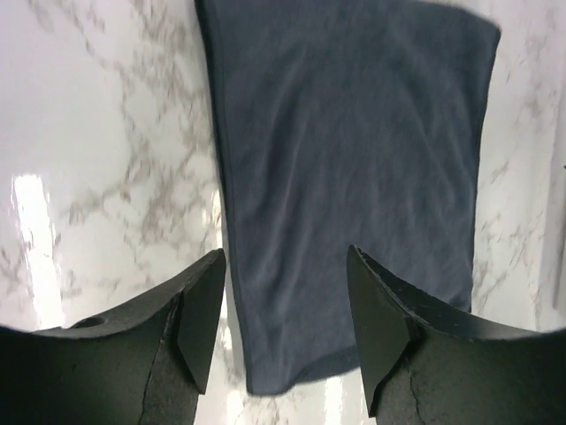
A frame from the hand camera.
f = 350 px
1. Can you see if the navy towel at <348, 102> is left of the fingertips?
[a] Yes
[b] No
b
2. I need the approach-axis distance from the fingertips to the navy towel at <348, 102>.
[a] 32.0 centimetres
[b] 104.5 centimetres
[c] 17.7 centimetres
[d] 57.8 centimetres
c
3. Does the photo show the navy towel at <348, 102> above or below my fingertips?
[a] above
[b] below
a
